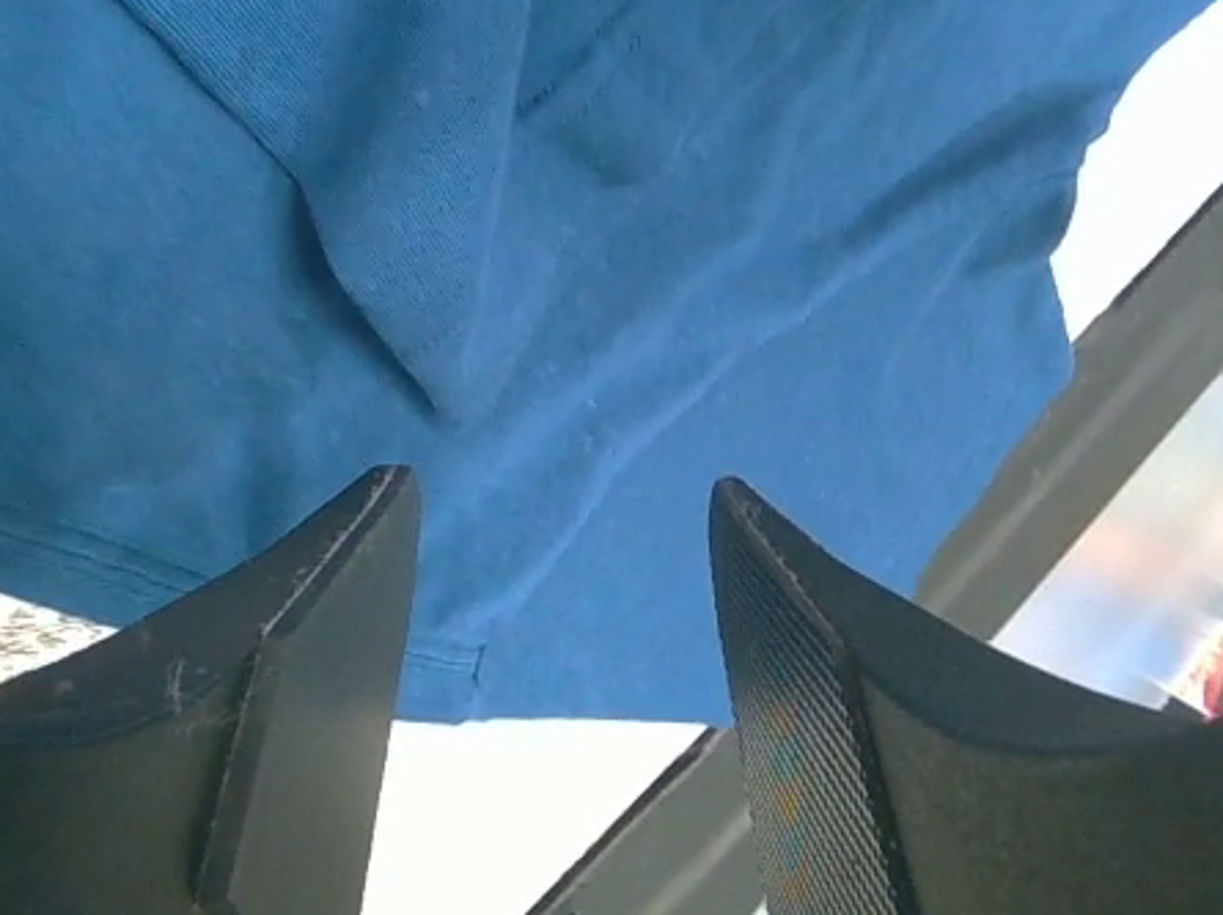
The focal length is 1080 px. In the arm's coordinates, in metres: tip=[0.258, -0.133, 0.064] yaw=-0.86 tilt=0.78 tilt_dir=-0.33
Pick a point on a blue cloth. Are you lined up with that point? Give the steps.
Blue cloth: pixel (245, 100)
Going straight down, the gripper lands at: (380, 369)
Error right in the picture ≈ -0.018 m
Error up in the picture ≈ 0.050 m
Picture right, in the arm's axes = (cos(yaw), sin(yaw)) = (cos(-0.86), sin(-0.86)) = (0.652, -0.758)
Picture up, in the arm's axes = (-sin(yaw), cos(yaw)) = (0.758, 0.652)
Move = error right × picture right + error up × picture up = -0.018 × (0.652, -0.758) + 0.050 × (0.758, 0.652) = (0.026, 0.046) m
Target = tip + move = (0.258, -0.133) + (0.026, 0.046) = (0.284, -0.087) m
Length of the move = √(0.026² + 0.046²) = 0.053 m
Lined up (within 0.02 m)? 0.053 ≥ 0.02, so no
